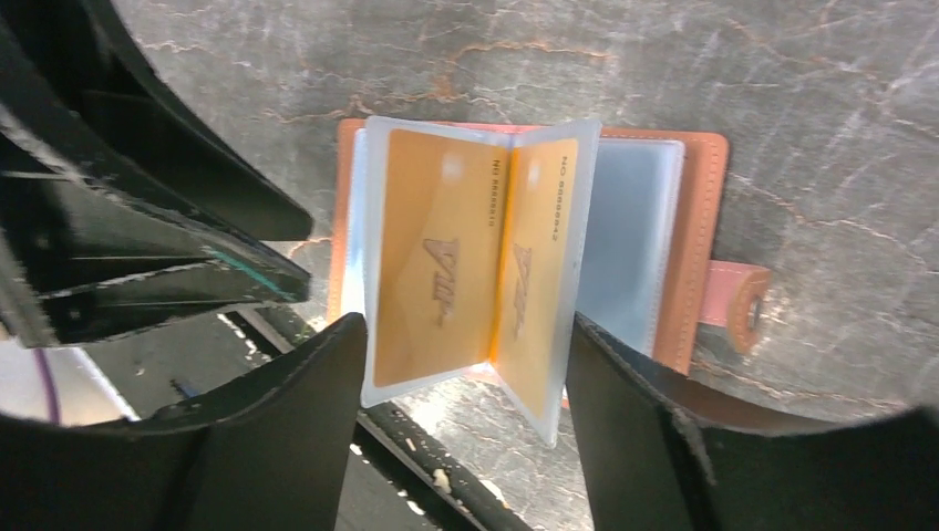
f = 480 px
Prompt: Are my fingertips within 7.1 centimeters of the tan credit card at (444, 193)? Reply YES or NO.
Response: YES

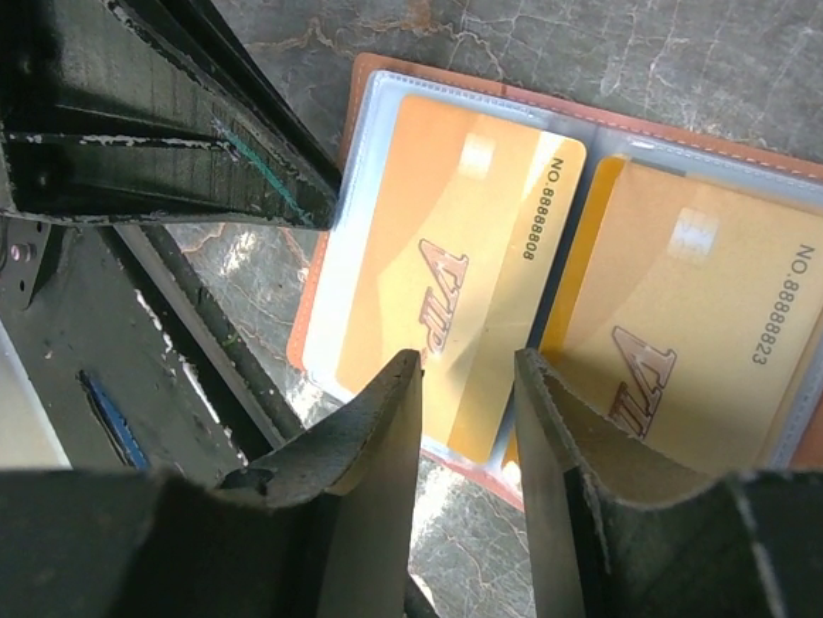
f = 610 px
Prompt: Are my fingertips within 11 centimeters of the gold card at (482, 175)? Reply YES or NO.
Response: YES

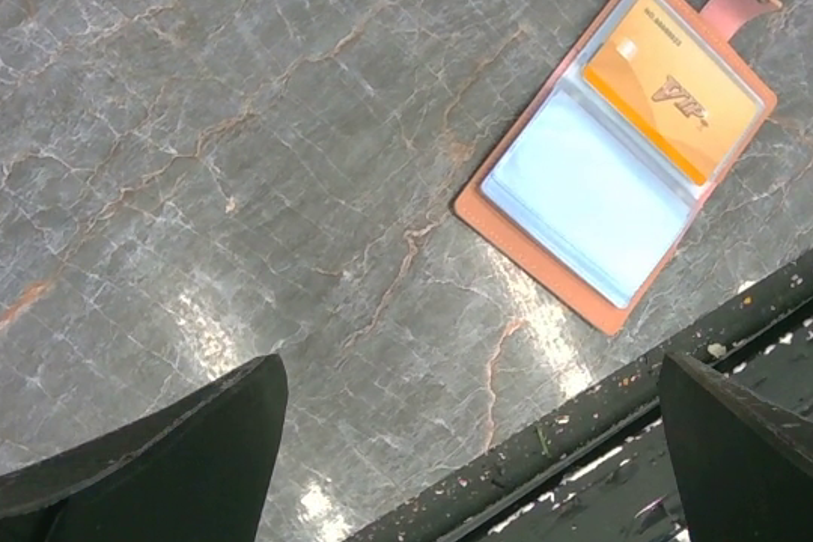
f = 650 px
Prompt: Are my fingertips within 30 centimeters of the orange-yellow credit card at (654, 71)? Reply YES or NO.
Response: YES

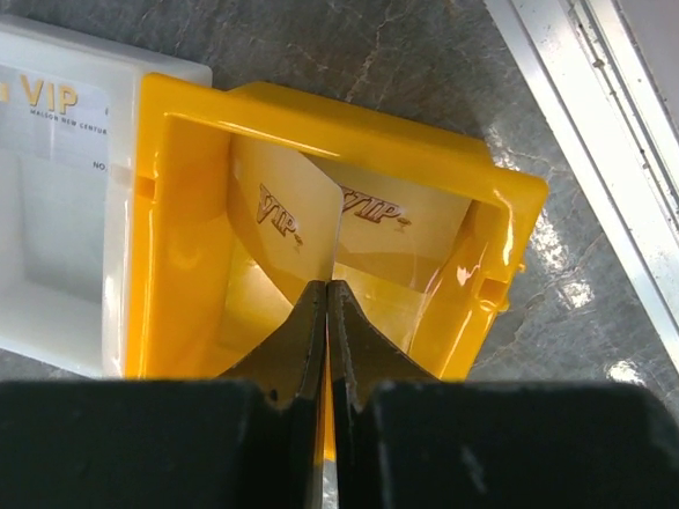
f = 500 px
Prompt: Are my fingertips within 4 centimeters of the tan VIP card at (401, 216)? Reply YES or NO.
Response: NO

